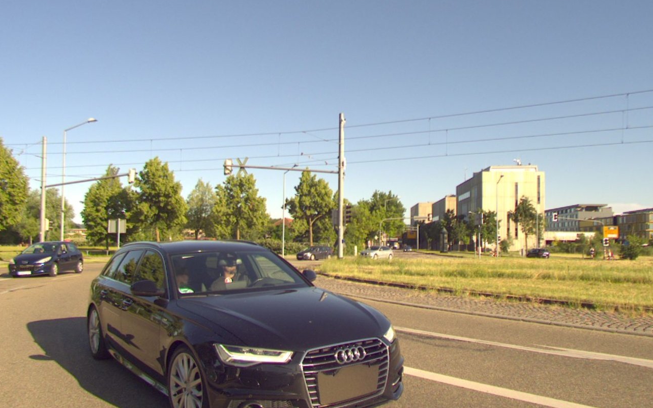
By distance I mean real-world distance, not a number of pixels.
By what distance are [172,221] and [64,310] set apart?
4052 centimetres

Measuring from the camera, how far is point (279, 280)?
18.8 ft

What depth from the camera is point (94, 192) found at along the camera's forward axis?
51.0 m

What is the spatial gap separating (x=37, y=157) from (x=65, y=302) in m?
26.8

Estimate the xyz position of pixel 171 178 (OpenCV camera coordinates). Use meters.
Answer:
(-14.51, -2.26, 47.07)

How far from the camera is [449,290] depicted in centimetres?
1267

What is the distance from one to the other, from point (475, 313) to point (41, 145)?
112ft

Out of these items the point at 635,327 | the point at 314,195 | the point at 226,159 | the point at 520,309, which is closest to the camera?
the point at 635,327

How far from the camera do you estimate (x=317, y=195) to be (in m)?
60.3

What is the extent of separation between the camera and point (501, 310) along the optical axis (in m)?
9.91

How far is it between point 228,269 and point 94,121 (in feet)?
112

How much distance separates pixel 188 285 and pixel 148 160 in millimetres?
43010

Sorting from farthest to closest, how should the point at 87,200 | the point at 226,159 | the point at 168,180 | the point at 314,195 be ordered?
the point at 314,195, the point at 87,200, the point at 168,180, the point at 226,159

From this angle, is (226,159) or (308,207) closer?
(226,159)

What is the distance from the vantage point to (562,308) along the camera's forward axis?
33.3 feet

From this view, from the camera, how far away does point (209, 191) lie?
62057mm

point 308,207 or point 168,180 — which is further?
point 308,207

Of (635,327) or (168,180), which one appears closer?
(635,327)

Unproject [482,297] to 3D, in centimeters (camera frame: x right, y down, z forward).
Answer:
(354, 208, 1160)

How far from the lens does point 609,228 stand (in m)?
68.7

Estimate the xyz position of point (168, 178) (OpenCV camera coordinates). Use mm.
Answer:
(-14803, -2262, 47015)

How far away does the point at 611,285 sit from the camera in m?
14.2

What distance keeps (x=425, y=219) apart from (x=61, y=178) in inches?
1847
